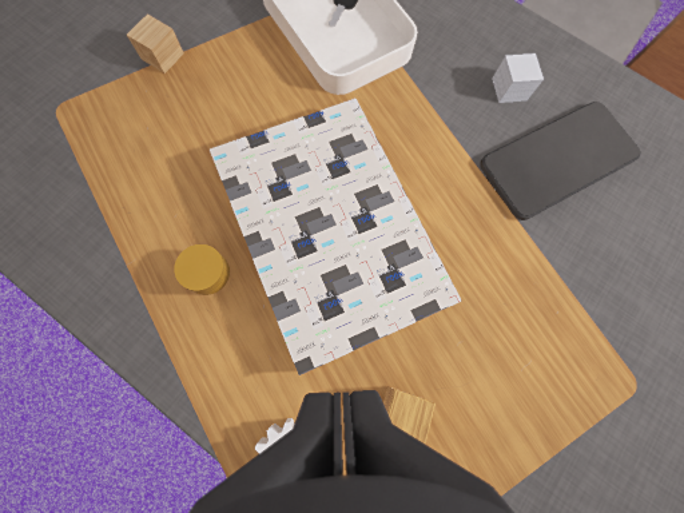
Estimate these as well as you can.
* **lateral gap from the gripper to the phone:** Right 0.203 m.
* **fingertip distance (the cylinder):** 0.204 m.
* **gripper centering move for the cube at column 517, row 78:** Right 0.164 m, up 0.167 m.
* **the cube at column 517, row 78 along-axis offset from fingertips:** 0.252 m.
* **the surface at column 7, row 222 sideways distance from gripper:** Left 0.273 m.
